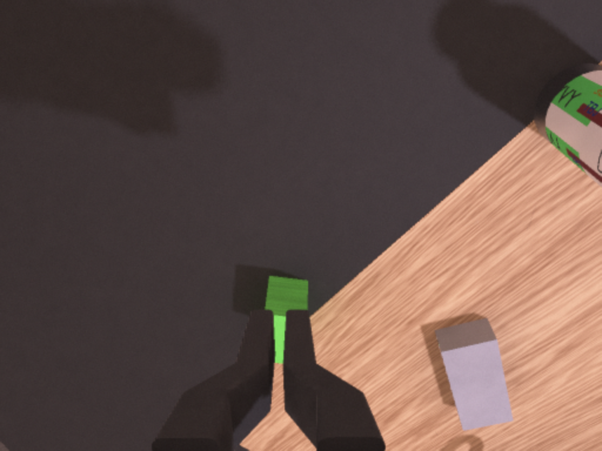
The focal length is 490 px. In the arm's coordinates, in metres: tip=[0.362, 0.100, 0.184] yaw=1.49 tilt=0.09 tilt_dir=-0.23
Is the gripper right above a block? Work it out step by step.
Block: pixel (281, 301)
Going straight down, the gripper lands at: (293, 179)
Gap right in the picture ≈ -0.007 m
Gap up in the picture ≈ -0.069 m
Picture right, in the arm's axes = (cos(yaw), sin(yaw)) = (cos(1.49), sin(1.49)) = (0.081, 0.997)
Picture up, in the arm's axes = (-sin(yaw), cos(yaw)) = (-0.997, 0.081)
Move = gap right × picture right + gap up × picture up = -0.007 × (0.081, 0.997) + (-0.069) × (-0.997, 0.081) = (0.068, -0.013) m
Target = tip + move = (0.362, 0.100) + (0.068, -0.013) = (0.430, 0.087) m
Distance to move = √(0.068² + (-0.013)²) = 0.069 m
Lined up (within 0.02 m)? 0.069 ≥ 0.02, so no
